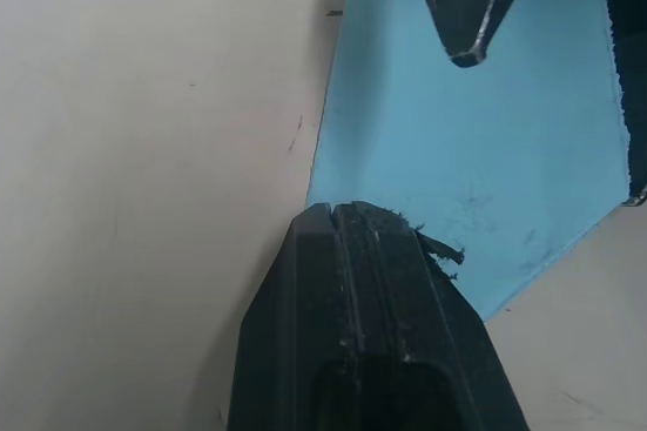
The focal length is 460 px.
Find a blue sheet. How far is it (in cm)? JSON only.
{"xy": [499, 154], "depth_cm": 10.2}
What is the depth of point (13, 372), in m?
0.087
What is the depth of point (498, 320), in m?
0.098
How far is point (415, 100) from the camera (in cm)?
10.8
